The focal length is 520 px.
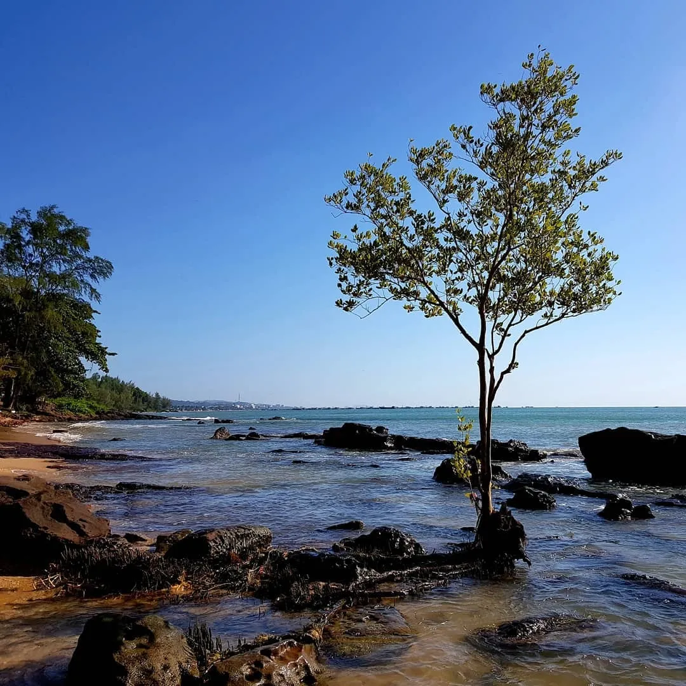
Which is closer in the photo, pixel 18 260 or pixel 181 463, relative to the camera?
pixel 181 463

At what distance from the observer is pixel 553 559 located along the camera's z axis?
988cm

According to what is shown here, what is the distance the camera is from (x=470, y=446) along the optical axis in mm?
9703

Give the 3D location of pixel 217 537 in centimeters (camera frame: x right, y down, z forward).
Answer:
(-219, 340, 905)

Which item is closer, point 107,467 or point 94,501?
point 94,501

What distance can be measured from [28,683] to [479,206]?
9.19m

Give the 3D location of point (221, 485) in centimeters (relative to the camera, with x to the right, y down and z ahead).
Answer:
(-468, 548, 1994)

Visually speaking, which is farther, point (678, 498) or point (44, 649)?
point (678, 498)

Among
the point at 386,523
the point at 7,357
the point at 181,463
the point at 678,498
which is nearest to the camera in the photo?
the point at 386,523

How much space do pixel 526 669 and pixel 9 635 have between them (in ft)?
17.9

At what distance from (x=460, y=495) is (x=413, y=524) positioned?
585 centimetres

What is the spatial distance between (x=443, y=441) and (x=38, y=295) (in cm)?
3623

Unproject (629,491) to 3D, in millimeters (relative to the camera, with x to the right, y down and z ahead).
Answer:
(11515, 5994, 20875)

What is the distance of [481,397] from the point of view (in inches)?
374

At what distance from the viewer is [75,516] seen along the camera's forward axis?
959 cm

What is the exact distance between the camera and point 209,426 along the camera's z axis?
258 feet

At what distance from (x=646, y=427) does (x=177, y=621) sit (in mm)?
79519

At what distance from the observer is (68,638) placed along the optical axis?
5.54m

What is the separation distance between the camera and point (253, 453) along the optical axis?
3672 cm

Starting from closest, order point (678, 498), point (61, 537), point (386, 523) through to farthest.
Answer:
point (61, 537) < point (386, 523) < point (678, 498)

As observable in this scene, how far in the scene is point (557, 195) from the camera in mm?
9141

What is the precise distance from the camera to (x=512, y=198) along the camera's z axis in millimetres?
9195

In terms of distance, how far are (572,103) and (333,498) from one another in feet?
44.5
